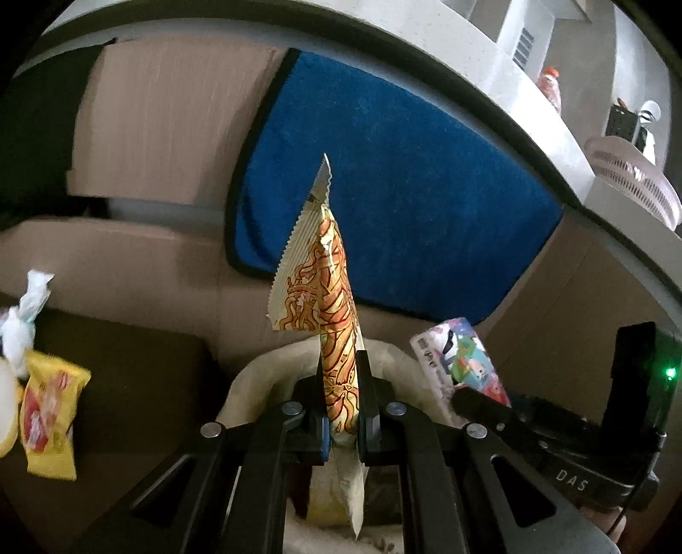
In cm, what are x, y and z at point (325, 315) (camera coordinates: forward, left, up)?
(7.4, 0.5, -0.8)

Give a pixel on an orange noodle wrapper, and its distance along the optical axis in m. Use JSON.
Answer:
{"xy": [333, 324], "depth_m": 0.075}

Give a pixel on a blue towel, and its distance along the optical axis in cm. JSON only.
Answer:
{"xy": [384, 192], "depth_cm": 18.9}

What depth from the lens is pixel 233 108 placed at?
13.2 cm

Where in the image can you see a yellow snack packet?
[47, 409]

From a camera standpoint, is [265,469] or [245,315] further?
[245,315]

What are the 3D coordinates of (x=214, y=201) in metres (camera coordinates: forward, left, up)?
(0.169, 0.094, 0.063)

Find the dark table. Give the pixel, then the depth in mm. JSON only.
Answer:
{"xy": [128, 384], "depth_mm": 163}

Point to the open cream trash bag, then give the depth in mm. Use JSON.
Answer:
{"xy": [256, 384], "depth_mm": 201}

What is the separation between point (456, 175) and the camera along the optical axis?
194 millimetres

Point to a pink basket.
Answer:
[631, 179]

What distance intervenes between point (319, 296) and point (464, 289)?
25.6 cm

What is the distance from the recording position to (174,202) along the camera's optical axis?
0.159m

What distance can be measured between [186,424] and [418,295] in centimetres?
25.5

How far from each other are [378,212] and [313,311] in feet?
0.464

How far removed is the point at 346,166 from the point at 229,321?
0.583 feet

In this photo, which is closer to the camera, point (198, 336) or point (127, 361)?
point (127, 361)

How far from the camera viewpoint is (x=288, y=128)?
143mm

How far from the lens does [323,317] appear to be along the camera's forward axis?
0.075m

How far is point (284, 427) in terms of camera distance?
0.228 ft

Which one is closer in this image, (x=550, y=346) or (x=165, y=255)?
(x=165, y=255)

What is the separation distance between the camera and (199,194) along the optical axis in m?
0.163

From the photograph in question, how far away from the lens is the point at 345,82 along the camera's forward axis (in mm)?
133
